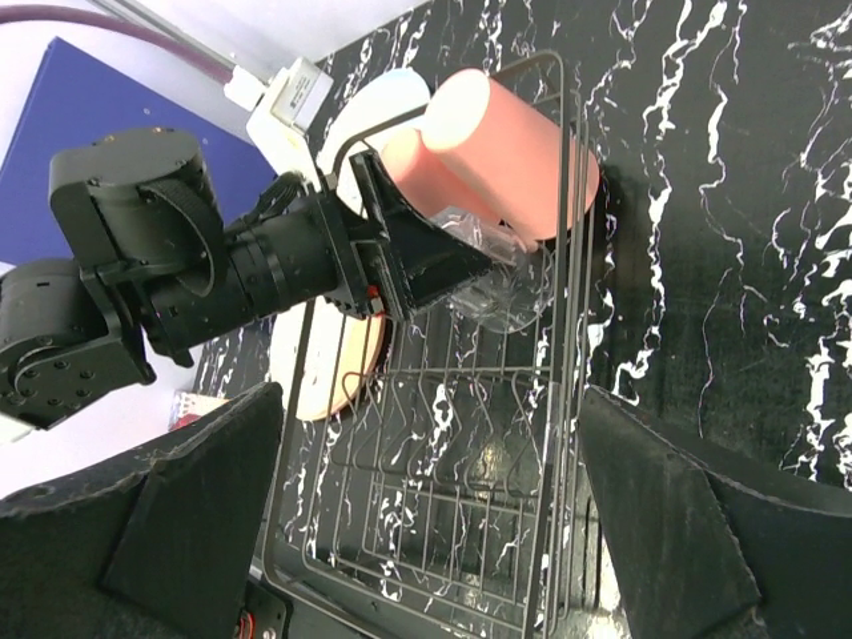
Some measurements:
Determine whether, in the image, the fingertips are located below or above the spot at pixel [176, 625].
Above
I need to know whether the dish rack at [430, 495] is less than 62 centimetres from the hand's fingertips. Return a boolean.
True
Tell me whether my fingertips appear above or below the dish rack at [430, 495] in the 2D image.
Above
